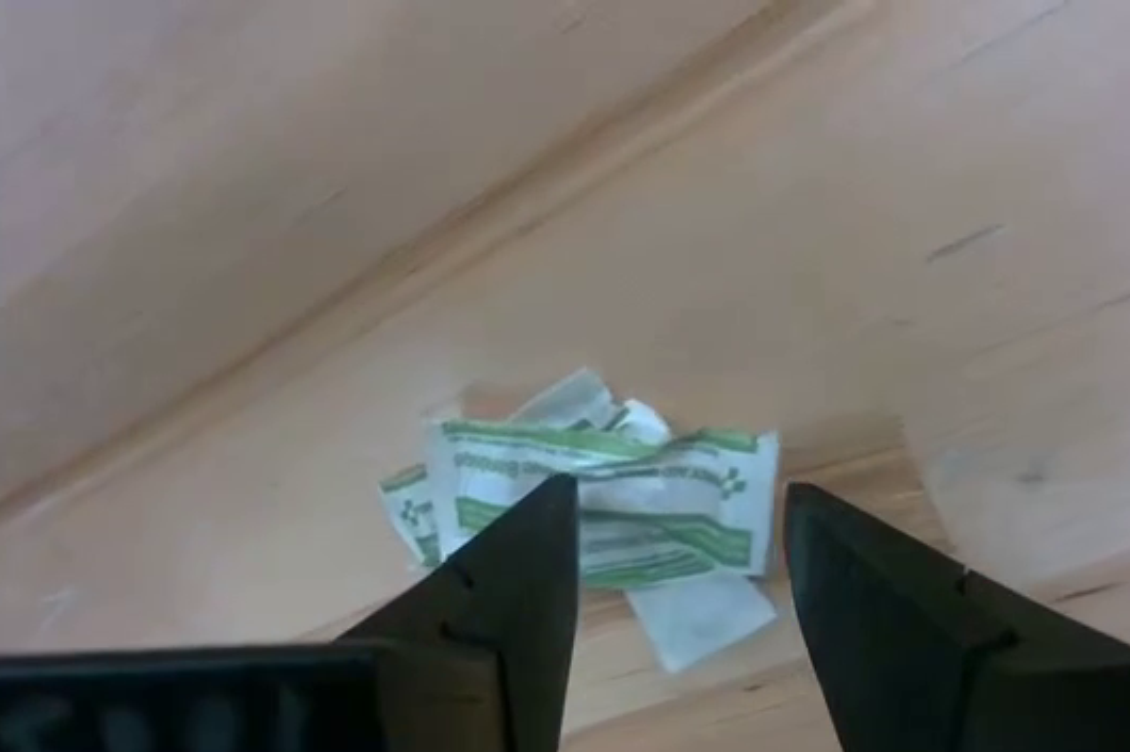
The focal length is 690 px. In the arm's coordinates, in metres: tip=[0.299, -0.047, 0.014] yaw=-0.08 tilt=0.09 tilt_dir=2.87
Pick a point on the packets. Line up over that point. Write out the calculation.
Packets: pixel (602, 512)
Where the gripper would land: (690, 485)
Error right in the image ≈ -0.016 m
Error up in the image ≈ -0.005 m
Image right, in the arm's axes = (cos(yaw), sin(yaw)) = (cos(-0.08), sin(-0.08)) = (0.997, -0.080)
Image up, in the arm's axes = (-sin(yaw), cos(yaw)) = (0.080, 0.997)
Move = error right * image right + error up * image up = -0.016 * (0.997, -0.080) + (-0.005) * (0.080, 0.997) = (-0.016, -0.004) m
New position = tip + move = (0.299, -0.047) + (-0.016, -0.004) = (0.283, -0.051) m
Distance to move = sqrt((-0.016)^2 + (-0.004)^2) = 0.016 m
Lined up to begin with (within 0.02 m)? 0.016 < 0.02, so yes
